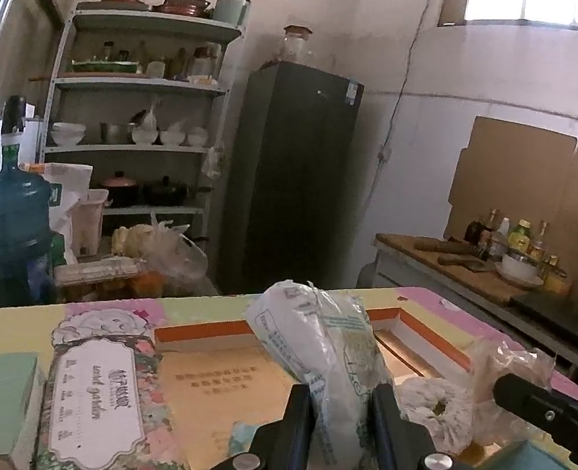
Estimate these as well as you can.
floral box position in the image: (x=98, y=408)
white pack position in the image: (x=333, y=362)
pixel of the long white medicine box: Long white medicine box not visible.
